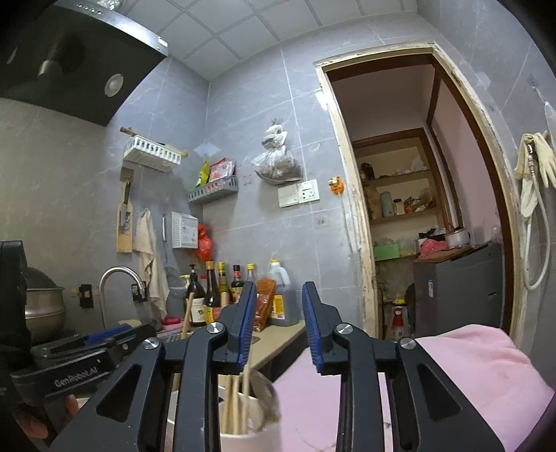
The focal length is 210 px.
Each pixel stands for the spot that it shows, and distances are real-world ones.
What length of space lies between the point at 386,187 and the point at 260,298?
5.865 ft

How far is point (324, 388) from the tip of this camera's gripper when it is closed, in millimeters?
306

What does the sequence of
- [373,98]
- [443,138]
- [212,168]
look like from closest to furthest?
[212,168]
[443,138]
[373,98]

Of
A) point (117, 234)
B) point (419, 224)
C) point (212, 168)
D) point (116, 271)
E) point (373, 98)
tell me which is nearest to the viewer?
point (116, 271)

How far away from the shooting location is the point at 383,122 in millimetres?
1801

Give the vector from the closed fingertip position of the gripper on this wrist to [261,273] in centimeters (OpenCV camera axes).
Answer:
(-6.3, 14.1, 77.8)

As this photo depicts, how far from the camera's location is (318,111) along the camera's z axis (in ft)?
2.80

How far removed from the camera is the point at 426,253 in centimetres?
141.4

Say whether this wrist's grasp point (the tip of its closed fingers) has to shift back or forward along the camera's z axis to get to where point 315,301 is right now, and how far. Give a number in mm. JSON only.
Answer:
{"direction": "back", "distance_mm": 30}

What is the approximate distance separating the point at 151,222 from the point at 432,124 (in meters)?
2.28

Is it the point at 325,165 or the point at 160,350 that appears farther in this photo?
the point at 325,165

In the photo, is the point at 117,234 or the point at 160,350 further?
the point at 117,234

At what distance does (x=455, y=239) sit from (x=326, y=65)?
1.34 m

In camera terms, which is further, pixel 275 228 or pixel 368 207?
pixel 368 207

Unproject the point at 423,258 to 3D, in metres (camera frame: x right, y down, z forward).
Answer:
(0.942, 0.164, 1.120)

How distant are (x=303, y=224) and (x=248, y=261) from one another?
0.30 m

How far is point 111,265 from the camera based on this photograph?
2.005 ft

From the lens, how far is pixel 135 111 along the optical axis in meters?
0.73

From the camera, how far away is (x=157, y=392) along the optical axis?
0.05m

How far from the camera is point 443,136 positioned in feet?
4.17

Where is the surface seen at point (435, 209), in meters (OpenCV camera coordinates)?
(1.538, -0.219, 1.625)

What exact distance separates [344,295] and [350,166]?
50.0 centimetres

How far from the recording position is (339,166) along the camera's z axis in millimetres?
797

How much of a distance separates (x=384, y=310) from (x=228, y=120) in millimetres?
1918

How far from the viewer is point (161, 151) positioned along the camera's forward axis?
29.86 inches

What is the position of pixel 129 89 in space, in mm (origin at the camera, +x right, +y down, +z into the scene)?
(-500, -488, 476)

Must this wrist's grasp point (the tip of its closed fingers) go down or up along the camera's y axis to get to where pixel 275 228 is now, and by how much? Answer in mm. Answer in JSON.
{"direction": "up", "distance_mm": 51}
